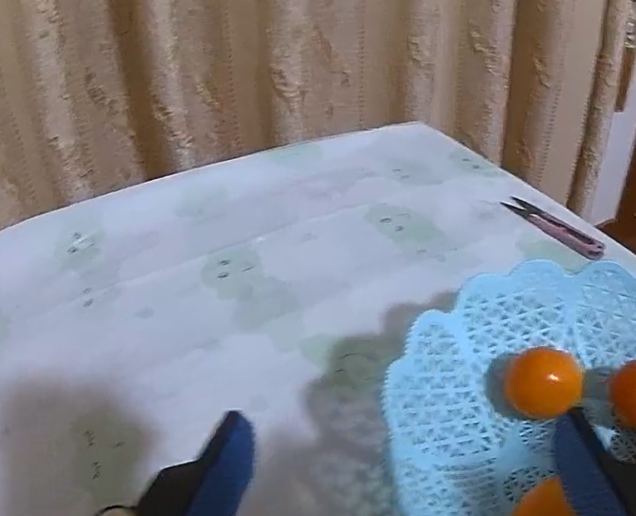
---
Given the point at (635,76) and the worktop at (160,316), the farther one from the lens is the point at (635,76).
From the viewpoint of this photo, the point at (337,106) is 799 millimeters away.
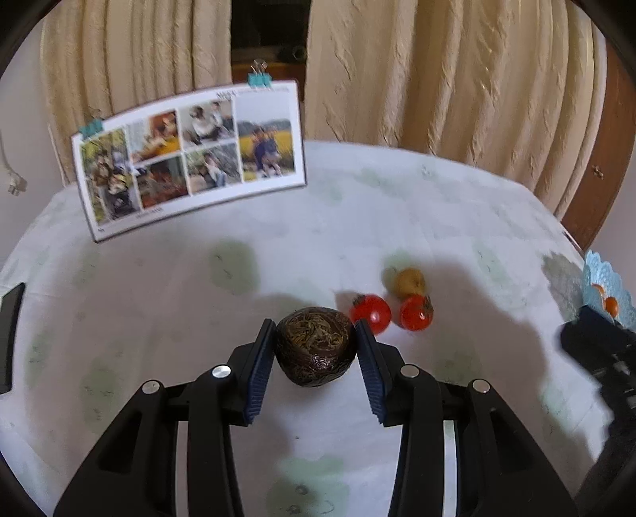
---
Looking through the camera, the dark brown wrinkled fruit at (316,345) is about 101 millimeters away.
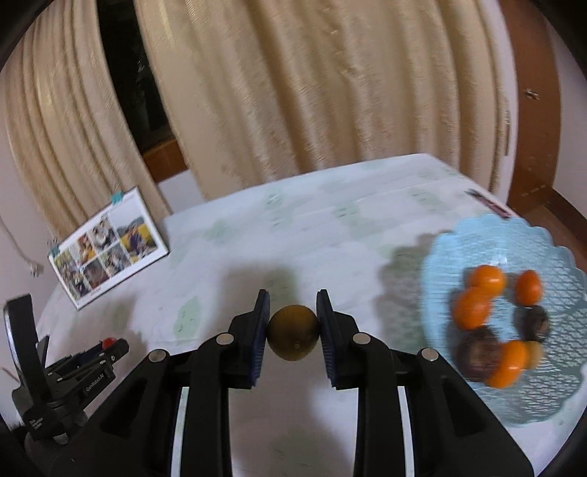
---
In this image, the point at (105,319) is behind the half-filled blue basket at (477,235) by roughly 102 millimeters.
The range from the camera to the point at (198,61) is 429 millimeters.
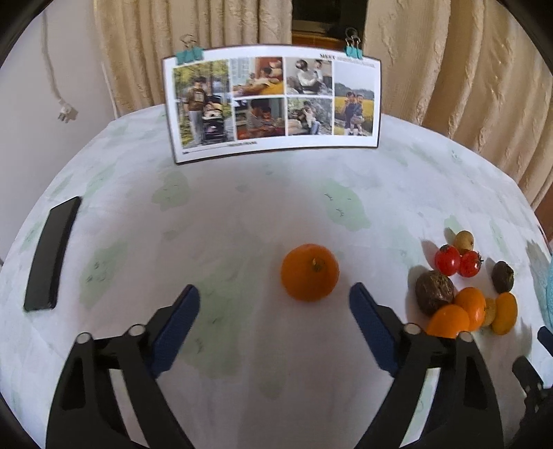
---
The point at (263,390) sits 103 millimeters from the camera.
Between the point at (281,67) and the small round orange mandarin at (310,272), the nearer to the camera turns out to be the small round orange mandarin at (310,272).
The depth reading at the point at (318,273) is 125 millimeters.
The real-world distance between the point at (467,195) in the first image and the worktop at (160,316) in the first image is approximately 271 millimeters.
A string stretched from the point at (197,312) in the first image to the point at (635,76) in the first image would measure 1328 millimeters.
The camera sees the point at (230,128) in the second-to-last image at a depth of 553 millimeters.
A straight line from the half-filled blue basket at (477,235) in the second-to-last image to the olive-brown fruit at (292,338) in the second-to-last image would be 220 millimeters long.
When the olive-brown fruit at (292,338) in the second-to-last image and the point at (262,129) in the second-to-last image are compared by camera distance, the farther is the point at (262,129) in the second-to-last image.
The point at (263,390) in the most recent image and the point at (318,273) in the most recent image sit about 83 millimeters from each other.
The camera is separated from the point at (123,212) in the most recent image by 193 millimeters.
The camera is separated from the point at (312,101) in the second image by 477 millimeters.
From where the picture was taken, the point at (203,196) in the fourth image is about 208 millimeters away.
